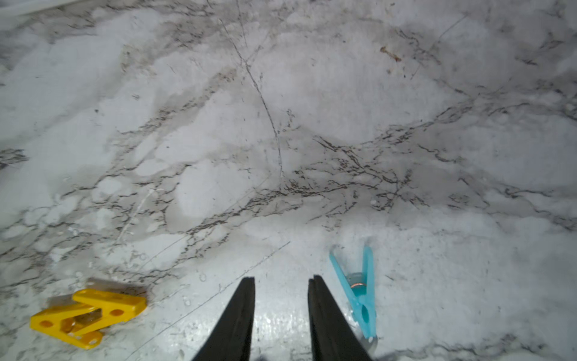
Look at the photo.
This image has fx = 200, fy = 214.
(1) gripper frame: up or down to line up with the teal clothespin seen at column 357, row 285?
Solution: down
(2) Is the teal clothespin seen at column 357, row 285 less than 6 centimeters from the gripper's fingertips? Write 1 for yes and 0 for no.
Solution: 0
